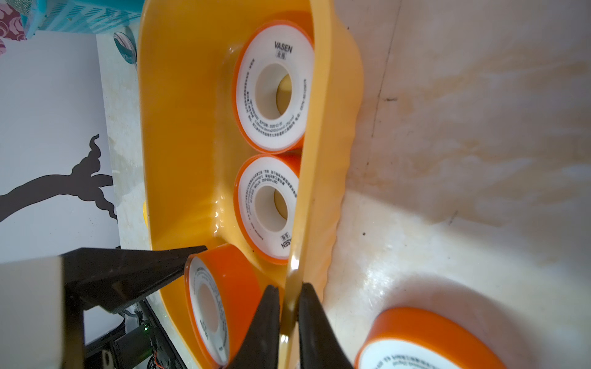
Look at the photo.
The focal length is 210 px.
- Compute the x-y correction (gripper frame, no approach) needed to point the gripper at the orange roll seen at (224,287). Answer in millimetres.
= left: 39, then down: 20
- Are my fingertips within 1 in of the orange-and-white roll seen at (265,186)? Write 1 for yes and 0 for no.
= 0
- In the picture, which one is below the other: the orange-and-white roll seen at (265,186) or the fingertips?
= the fingertips
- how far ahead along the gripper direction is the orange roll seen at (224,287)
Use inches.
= 0.8
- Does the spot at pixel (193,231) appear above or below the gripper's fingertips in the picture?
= above
